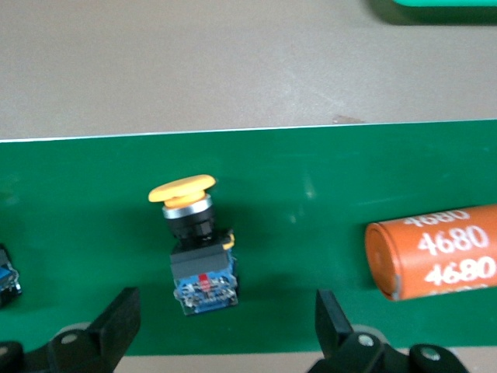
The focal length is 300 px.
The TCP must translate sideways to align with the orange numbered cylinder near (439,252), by 4.4 in right.
